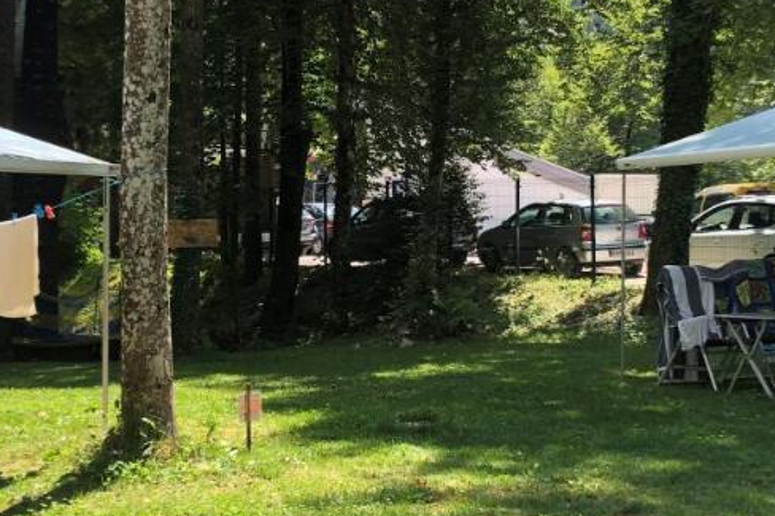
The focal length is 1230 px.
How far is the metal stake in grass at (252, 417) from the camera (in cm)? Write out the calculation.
Edges: (248, 384), (248, 450)
Actual size: about 38.4 cm
Size in pixels = 450 - 384 = 66 px
Distance from the camera = focal length * actual size / size in pixels = 1230 * 38.4 / 66 = 715.6 cm
